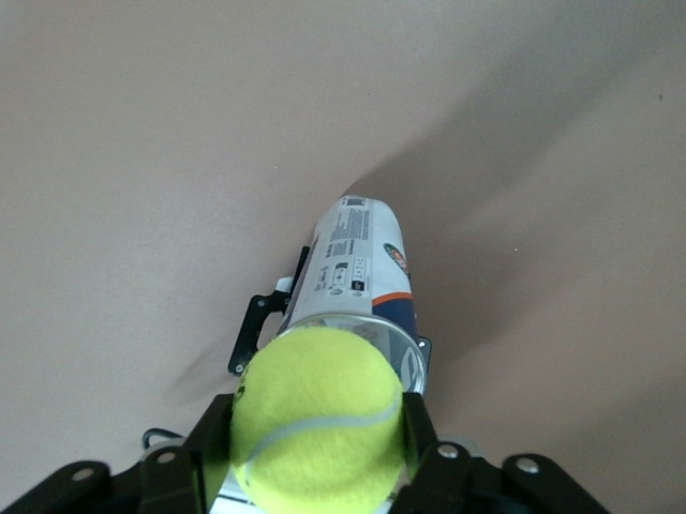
The ball @ (316,417) sits 13cm from the camera.
Of the spot at pixel (132,120) and the spot at pixel (129,310), the one farther from the camera is the spot at pixel (129,310).
In camera coordinates, the spot at pixel (520,338) has a depth of 41cm.
The distance from the camera to the spot at pixel (155,259) is 40cm.
The spot at pixel (339,134) is at a depth of 35cm.
Going straight from the spot at pixel (520,338) to the ball @ (316,417) covers 34cm.
The distance between the camera and the spot at pixel (427,73) comes out to 32cm.
